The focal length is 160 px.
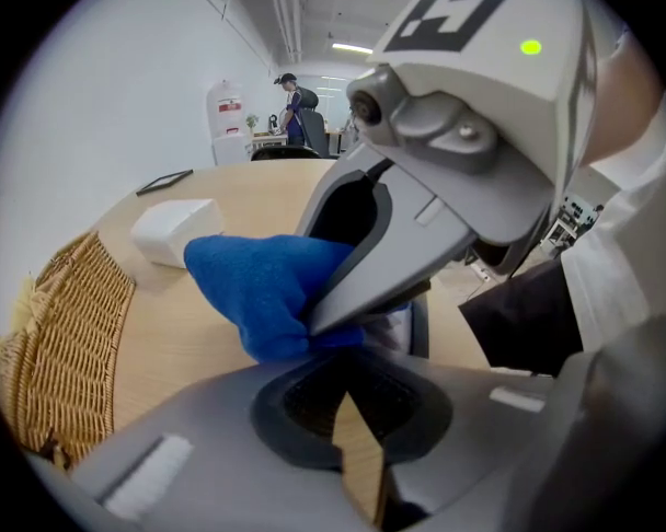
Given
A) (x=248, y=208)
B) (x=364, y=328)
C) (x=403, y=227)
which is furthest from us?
(x=248, y=208)

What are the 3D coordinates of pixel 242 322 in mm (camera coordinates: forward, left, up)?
(90, 55, -34)

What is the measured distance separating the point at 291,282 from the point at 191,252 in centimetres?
7.9

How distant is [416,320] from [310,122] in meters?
1.508

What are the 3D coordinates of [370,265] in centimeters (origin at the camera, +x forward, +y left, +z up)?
(8.0, -1.9, 0.0)

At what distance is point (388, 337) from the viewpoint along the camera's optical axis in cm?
12.0

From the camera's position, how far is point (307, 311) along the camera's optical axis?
0.104 meters

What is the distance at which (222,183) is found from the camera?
0.382 m

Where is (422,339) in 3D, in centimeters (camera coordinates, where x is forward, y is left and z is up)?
(11.8, -7.3, -6.1)

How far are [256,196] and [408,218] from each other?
1.099ft

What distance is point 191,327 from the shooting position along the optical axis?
11.8 centimetres

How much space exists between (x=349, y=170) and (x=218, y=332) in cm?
16.6

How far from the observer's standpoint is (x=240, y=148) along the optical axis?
113.6 centimetres

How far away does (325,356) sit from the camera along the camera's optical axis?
0.234 feet

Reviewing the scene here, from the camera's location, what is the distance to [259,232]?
223mm

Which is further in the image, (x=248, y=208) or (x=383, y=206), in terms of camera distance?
(x=248, y=208)

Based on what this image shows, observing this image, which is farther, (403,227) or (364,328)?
(364,328)

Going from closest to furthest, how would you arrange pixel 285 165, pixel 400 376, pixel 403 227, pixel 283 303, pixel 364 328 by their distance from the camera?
pixel 400 376 < pixel 403 227 < pixel 283 303 < pixel 364 328 < pixel 285 165

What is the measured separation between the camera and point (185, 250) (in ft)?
0.327

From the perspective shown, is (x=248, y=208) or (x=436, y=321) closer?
(x=436, y=321)

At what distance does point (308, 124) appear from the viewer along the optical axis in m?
1.022

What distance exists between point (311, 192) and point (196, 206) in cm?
22.7

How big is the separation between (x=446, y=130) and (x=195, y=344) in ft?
0.693
